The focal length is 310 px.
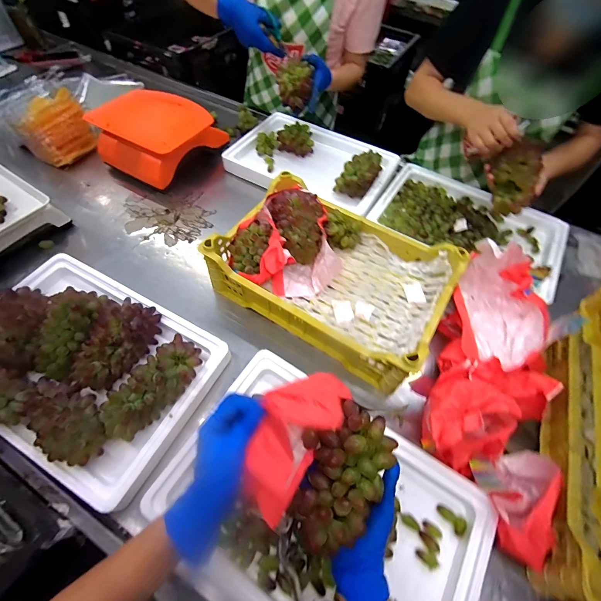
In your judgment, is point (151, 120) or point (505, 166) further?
point (151, 120)

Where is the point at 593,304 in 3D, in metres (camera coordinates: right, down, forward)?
(0.516, 0.008, 0.543)

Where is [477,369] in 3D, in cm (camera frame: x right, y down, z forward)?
(30.4, 11.8, 52.9)

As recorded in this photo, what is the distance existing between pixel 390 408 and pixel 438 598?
261mm

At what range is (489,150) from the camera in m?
0.649

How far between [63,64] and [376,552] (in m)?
1.758

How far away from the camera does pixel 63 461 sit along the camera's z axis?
1.483 feet

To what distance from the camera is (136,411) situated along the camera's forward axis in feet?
1.566

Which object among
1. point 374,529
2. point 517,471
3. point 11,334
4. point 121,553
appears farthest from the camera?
point 11,334

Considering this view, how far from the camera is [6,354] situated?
507 millimetres

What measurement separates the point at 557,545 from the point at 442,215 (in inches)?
26.38

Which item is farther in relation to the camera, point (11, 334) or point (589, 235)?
point (589, 235)

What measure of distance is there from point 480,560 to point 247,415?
0.397m

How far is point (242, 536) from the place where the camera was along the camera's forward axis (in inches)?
17.43

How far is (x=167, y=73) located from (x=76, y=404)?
4.061 ft

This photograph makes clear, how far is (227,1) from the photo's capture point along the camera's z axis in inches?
27.89

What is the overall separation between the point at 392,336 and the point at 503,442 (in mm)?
234

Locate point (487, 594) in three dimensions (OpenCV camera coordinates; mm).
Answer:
(267, 421, 442)

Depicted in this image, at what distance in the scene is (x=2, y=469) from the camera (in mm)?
478

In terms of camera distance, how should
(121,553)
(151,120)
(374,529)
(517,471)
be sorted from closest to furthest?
(121,553), (374,529), (517,471), (151,120)

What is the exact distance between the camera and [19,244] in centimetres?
70.0

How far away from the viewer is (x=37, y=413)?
45.7cm

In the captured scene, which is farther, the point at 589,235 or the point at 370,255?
the point at 589,235
